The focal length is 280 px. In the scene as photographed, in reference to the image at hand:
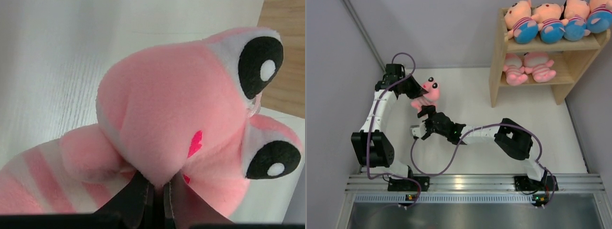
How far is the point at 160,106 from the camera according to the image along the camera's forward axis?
124 millimetres

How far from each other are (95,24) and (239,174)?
239 millimetres

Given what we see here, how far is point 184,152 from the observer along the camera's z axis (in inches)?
4.94

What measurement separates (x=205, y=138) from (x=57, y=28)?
22.3 centimetres

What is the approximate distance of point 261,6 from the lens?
48.4 centimetres

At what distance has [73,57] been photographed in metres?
0.307

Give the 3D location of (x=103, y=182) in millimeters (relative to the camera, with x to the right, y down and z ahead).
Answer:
(-25, 35, 140)

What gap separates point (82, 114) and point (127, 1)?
0.143m

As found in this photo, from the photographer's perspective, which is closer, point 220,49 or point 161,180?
point 161,180

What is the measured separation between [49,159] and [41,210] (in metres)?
0.026

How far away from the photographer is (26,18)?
0.271 m

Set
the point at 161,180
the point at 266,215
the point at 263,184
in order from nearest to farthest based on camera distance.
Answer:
1. the point at 161,180
2. the point at 263,184
3. the point at 266,215

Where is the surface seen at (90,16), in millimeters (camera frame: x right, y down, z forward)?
(-68, -108, 307)

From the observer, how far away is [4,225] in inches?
1.29

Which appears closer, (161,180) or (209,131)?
(161,180)

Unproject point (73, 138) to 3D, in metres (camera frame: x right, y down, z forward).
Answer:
(-0.041, 0.013, 0.141)

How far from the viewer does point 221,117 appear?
0.132m

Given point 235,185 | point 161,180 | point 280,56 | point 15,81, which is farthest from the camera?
point 15,81

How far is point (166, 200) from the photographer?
0.087 metres

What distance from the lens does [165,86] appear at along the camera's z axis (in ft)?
0.415

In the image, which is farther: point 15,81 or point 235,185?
point 15,81

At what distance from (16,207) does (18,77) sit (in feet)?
0.591

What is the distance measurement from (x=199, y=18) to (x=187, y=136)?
12.52 inches
